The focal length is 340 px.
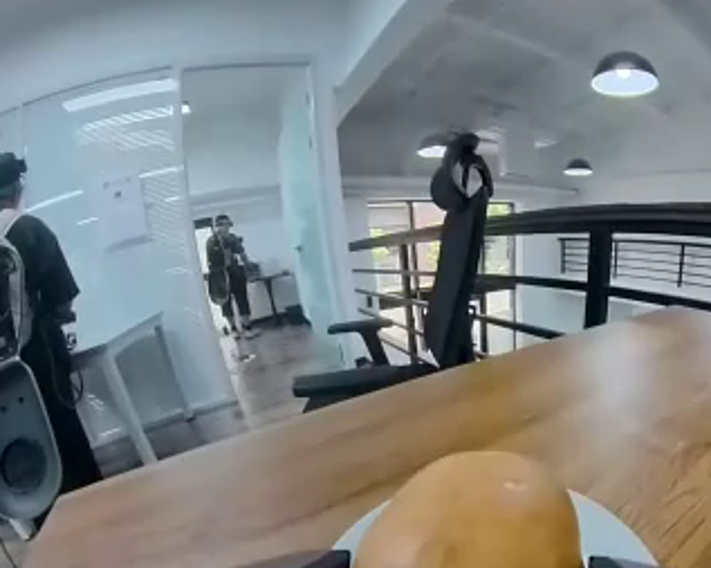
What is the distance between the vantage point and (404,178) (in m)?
5.861

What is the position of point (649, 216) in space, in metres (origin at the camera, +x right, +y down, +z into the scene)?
(0.652, -0.210, 0.624)

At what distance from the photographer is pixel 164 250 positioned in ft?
7.685

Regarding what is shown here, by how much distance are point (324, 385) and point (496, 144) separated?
17.787 feet

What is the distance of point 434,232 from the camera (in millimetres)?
1620

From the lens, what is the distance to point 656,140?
165.41 inches

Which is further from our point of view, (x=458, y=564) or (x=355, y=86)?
(x=355, y=86)

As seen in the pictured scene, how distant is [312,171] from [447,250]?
199.2 centimetres

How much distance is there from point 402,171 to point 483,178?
5.266 metres

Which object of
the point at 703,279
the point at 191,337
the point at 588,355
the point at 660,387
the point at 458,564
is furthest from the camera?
the point at 703,279

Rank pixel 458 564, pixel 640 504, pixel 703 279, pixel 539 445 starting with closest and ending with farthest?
pixel 458 564 → pixel 640 504 → pixel 539 445 → pixel 703 279

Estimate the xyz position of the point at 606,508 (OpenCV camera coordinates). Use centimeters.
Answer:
(13.4, 11.8, 12.2)

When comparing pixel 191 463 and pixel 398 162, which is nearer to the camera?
pixel 191 463

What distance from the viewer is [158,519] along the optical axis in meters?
0.204

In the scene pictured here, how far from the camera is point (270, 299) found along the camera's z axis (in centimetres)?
523.4

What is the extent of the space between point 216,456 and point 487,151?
578.9 cm

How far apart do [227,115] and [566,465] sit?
14.874ft

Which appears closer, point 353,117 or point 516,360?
point 516,360

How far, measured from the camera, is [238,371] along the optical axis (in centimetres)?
320.8

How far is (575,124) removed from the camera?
4.958m

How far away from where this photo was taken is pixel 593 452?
172 millimetres

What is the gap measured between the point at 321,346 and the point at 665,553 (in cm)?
351.2

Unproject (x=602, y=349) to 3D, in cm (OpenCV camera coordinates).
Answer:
(31.6, 6.8, 35.9)
